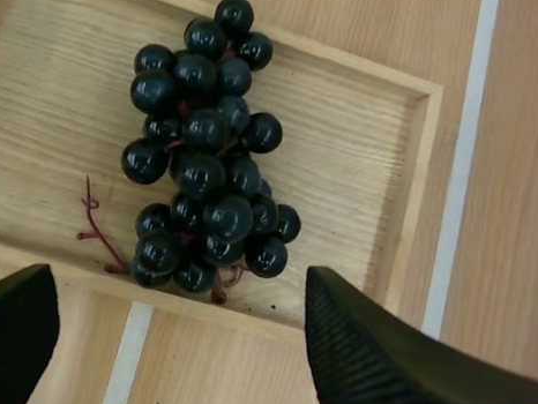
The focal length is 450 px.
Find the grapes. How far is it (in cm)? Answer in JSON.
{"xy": [204, 159], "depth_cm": 18.6}
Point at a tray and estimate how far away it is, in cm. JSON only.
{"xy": [9, 112], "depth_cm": 23.6}
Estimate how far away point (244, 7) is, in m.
0.227
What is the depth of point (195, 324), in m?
0.243
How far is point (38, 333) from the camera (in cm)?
10.6
